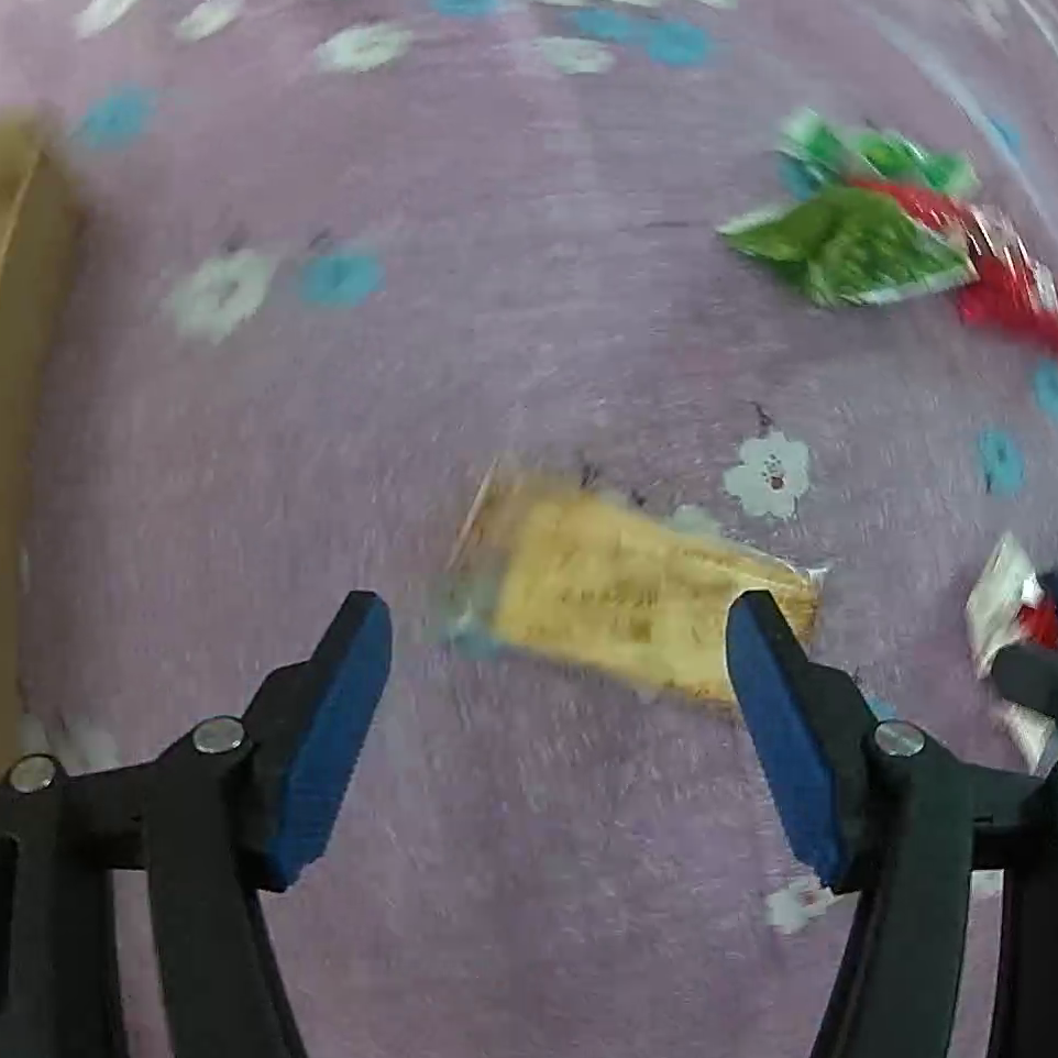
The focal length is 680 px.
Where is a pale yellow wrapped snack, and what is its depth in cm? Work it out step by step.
Pixel: (651, 603)
Opposite edges: (610, 676), (656, 515)
Span in pixels = √((656 - 610)² + (676 - 515)²) = 167 px
Actual span ≈ 3.9 cm
Distance = focal length · actual span / span in pixels = 680 · 3.9 / 167 = 15.9 cm
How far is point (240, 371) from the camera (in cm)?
15.1
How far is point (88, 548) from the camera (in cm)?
13.3
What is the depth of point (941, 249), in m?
0.16
